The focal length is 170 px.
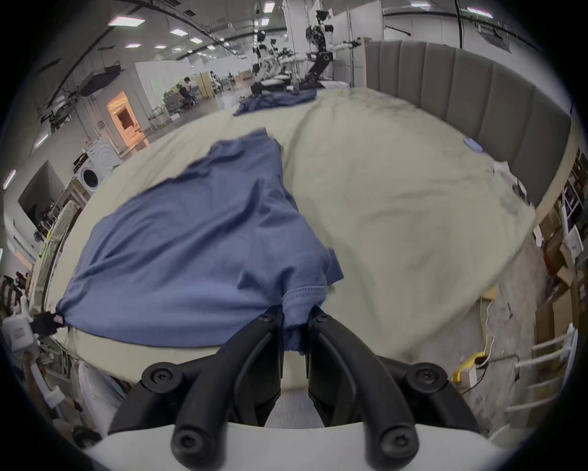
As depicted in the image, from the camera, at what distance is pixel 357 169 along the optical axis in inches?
10.06

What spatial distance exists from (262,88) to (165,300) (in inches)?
163.92

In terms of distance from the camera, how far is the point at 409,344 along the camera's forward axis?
110mm

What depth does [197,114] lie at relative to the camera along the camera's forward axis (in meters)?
3.42

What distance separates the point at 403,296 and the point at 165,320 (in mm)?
240

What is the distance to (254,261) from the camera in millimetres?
140

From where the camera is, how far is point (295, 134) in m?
0.36

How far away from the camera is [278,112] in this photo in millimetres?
508

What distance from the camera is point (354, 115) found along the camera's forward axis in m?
0.42

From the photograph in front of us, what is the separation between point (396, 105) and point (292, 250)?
79.0 cm

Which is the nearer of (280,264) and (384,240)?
(280,264)

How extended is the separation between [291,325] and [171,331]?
0.14 meters

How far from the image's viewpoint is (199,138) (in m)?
0.49

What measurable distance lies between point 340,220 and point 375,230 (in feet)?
0.14

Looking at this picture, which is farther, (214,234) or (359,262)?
(214,234)

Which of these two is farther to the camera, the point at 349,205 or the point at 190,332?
the point at 349,205

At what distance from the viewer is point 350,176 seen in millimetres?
247

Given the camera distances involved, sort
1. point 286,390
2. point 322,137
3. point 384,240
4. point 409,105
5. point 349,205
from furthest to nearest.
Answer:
point 409,105 > point 322,137 > point 349,205 > point 384,240 > point 286,390

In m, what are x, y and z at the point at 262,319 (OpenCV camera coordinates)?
(-0.017, 0.045, 0.085)

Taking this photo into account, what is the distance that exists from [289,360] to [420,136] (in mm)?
532

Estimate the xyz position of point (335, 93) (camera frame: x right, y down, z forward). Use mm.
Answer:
(206, -711, 664)

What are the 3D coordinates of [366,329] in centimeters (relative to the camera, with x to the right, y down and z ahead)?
(6.1, 7.9, 12.6)

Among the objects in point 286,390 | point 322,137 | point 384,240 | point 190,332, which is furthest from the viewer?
point 322,137
